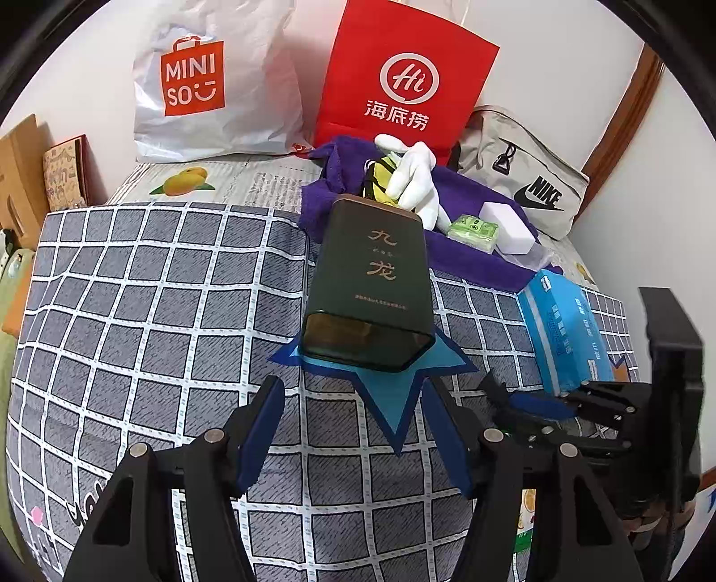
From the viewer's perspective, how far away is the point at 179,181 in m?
0.267

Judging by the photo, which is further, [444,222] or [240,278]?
[444,222]

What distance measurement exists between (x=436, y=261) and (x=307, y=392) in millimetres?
183

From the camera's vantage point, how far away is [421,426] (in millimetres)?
183

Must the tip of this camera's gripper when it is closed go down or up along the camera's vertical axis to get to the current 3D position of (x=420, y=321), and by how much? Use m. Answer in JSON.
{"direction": "up", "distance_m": 0.028}

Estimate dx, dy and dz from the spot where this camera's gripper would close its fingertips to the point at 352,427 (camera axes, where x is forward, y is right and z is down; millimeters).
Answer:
(43, 0, 44)

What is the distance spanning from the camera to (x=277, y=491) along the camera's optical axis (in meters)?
0.133

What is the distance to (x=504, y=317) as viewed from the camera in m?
0.277

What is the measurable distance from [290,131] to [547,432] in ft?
1.451

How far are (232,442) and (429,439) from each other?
0.150 metres

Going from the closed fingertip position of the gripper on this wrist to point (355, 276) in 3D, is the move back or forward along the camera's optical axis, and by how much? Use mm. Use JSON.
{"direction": "forward", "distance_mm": 35}

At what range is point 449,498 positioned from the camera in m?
0.155

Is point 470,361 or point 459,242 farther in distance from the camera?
point 459,242

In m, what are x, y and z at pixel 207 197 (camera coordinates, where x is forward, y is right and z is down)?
(0.261, -0.164, -0.128)

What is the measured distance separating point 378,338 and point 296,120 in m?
0.347

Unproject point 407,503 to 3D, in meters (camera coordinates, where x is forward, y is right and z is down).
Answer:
(0.150, 0.036, 0.130)

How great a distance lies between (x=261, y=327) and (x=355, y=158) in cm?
29.7

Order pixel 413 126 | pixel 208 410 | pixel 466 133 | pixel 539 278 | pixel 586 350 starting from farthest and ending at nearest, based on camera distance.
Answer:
1. pixel 466 133
2. pixel 413 126
3. pixel 539 278
4. pixel 586 350
5. pixel 208 410

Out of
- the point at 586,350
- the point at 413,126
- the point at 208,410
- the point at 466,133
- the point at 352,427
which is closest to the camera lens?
the point at 208,410

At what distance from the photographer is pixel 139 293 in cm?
17.9

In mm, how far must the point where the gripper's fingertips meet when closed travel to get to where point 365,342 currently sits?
46

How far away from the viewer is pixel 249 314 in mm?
193

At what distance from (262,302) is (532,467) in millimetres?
195

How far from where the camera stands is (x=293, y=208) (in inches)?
11.25

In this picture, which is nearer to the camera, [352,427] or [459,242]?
[352,427]

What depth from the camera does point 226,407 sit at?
156mm

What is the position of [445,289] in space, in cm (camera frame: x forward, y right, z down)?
(26.8, 9.4, -2.1)
